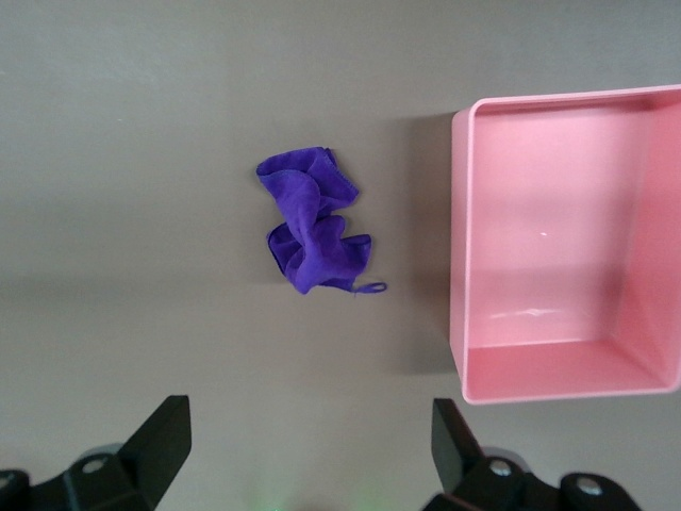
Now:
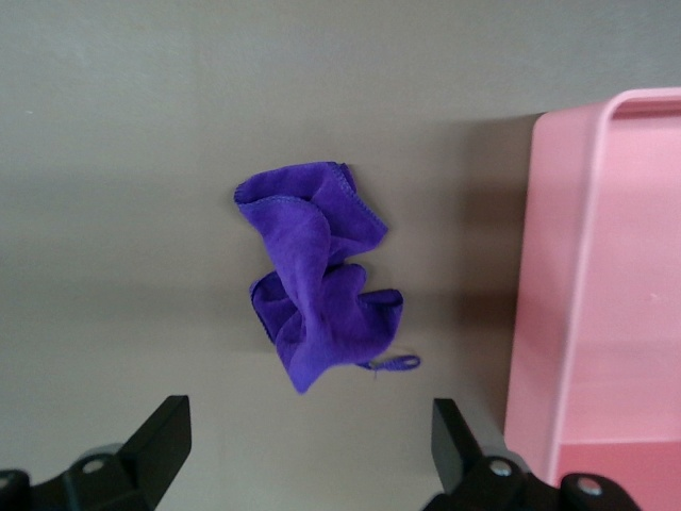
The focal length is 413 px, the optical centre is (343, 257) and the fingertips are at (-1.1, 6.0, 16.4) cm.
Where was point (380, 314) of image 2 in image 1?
[356, 251]
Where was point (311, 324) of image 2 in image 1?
[308, 246]
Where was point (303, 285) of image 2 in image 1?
[303, 222]
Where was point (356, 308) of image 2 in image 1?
[339, 244]
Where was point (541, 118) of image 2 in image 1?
[454, 116]
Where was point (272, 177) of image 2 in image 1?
[281, 158]
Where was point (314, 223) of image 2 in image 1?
[309, 185]
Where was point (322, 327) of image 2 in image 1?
[316, 249]
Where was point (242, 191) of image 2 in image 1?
[261, 168]
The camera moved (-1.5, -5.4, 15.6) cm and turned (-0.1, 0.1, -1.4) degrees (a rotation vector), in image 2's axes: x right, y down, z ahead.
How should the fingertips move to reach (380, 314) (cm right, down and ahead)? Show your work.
Match in image 1: (356, 251)
Lens distortion: small
Without the rotation = (356, 251) rotated by (0.1, -0.1, 1.4) degrees = (355, 251)
Parallax in y = 251 - 314 = -63 px
Pixels from centre = 251 - 257 = -6 px
Depth = (focal length * move down - pixels from centre * move ahead) / parallax = (413 * (-5.4) - (-6) * 15.6) / (-63) = (-2230.2 - (-93.6)) / (-63) = -2136.6 / (-63) = 33.9 cm
Right of the camera = (x - centre x) * depth / focal length = (380 - 343) * 33.9 / 413 = 3.0 cm
Down from the camera = (y - centre y) * depth / focal length = (314 - 257) * 33.9 / 413 = 4.7 cm
Offset = (right, down, depth) - fingertips = (3.0, 4.7, 33.9) - (-1.1, 6.0, 16.4) = (4.1, -1.3, 17.5) cm
If I closed now, would that point be between the fingertips? no
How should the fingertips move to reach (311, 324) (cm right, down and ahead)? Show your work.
Match in image 1: (308, 246)
Lens distortion: small
Without the rotation = (308, 246) rotated by (0.1, -0.1, 1.4) degrees = (308, 244)
Parallax in y = 244 - 324 = -80 px
Pixels from centre = 244 - 257 = -13 px
Depth = (focal length * move down - pixels from centre * move ahead) / parallax = (413 * (-5.4) - (-13) * 15.6) / (-80) = (-2230.2 - (-202.8)) / (-80) = -2027.4 / (-80) = 25.3 cm
Right of the camera = (x - centre x) * depth / focal length = (311 - 343) * 25.3 / 413 = -2.0 cm
Down from the camera = (y - centre y) * depth / focal length = (324 - 257) * 25.3 / 413 = 4.1 cm
Offset = (right, down, depth) - fingertips = (-2.0, 4.1, 25.3) - (-1.1, 6.0, 16.4) = (-0.9, -1.9, 8.9) cm
If I closed now, would that point be between the fingertips? no
